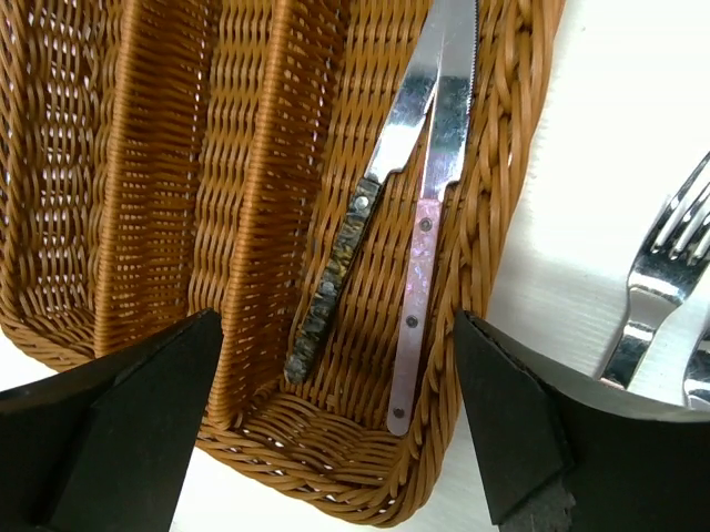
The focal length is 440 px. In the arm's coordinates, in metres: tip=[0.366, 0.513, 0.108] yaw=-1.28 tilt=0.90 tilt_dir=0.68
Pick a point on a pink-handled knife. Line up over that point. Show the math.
Pink-handled knife: pixel (421, 278)
Spot straight below the gripper: (403, 298)
Offset right in the image ≈ 0.008 m
Offset up in the image ≈ 0.010 m
Image right, in the arm's axes = (cos(yaw), sin(yaw)) = (cos(-1.28), sin(-1.28)) = (0.287, -0.958)
Image up, in the arm's axes = (-sin(yaw), cos(yaw)) = (0.958, 0.287)
Move = offset right × image right + offset up × image up = 0.008 × (0.287, -0.958) + 0.010 × (0.958, 0.287) = (0.012, -0.005) m
Target = tip + move = (0.366, 0.513) + (0.012, -0.005) = (0.378, 0.508) m
Length of the move = √(0.012² + (-0.005)²) = 0.013 m
Already lined up (within 0.02 m)? 0.013 < 0.02, so yes
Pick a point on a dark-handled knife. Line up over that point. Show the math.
Dark-handled knife: pixel (334, 267)
Spot straight below the gripper: (403, 298)
Offset right in the image ≈ -0.036 m
Offset up in the image ≈ 0.014 m
Image right, in the arm's axes = (cos(yaw), sin(yaw)) = (cos(-1.28), sin(-1.28)) = (0.287, -0.958)
Image up, in the arm's axes = (-sin(yaw), cos(yaw)) = (0.958, 0.287)
Move = offset right × image right + offset up × image up = -0.036 × (0.287, -0.958) + 0.014 × (0.958, 0.287) = (0.003, 0.039) m
Target = tip + move = (0.366, 0.513) + (0.003, 0.039) = (0.369, 0.552) m
Length of the move = √(0.003² + 0.039²) = 0.039 m
Already lined up (within 0.02 m)? 0.039 ≥ 0.02, so no
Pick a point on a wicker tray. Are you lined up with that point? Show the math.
Wicker tray: pixel (156, 166)
Spot straight below the gripper: (403, 298)
Offset right in the image ≈ -0.132 m
Offset up in the image ≈ 0.067 m
Image right, in the arm's axes = (cos(yaw), sin(yaw)) = (cos(-1.28), sin(-1.28)) = (0.287, -0.958)
Image up, in the arm's axes = (-sin(yaw), cos(yaw)) = (0.958, 0.287)
Move = offset right × image right + offset up × image up = -0.132 × (0.287, -0.958) + 0.067 × (0.958, 0.287) = (0.026, 0.146) m
Target = tip + move = (0.366, 0.513) + (0.026, 0.146) = (0.392, 0.659) m
Length of the move = √(0.026² + 0.146²) = 0.148 m
Lined up (within 0.02 m)? 0.148 ≥ 0.02, so no
